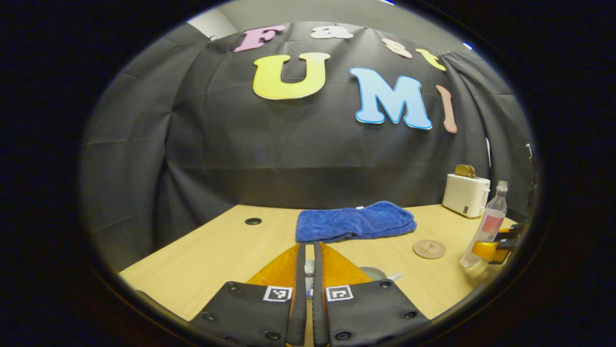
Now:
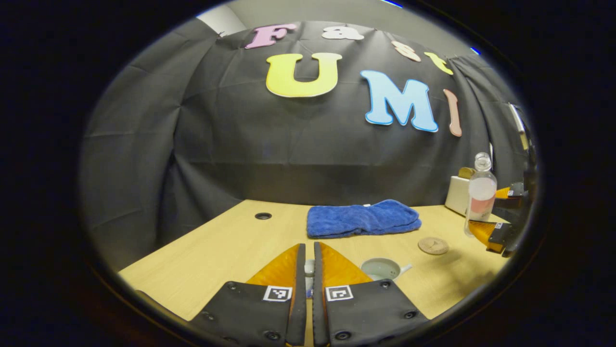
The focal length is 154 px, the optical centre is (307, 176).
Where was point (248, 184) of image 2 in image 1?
[238, 190]
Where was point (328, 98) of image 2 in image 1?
[316, 98]
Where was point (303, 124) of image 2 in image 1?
[291, 126]
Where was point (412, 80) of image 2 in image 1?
[403, 77]
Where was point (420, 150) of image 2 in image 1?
[414, 149]
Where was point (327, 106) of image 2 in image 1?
[316, 107]
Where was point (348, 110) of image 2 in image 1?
[338, 110]
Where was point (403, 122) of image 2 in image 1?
[395, 120]
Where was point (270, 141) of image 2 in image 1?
[259, 145]
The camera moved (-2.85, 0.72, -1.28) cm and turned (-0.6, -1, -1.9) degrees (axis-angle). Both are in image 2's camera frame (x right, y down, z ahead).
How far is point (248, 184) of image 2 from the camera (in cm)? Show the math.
Same point in image 1: (238, 190)
Lens distortion: small
Corrected for the turn = (238, 190) rotated by (0.6, 1, 1.9) degrees = (241, 186)
Shift in x = 241 - 248 = -7 px, too small to triangulate
Depth ≈ 64.2 cm
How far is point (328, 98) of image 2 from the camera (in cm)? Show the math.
Same point in image 1: (316, 98)
Lens distortion: too large to triangulate
Depth ≈ 55.7 cm
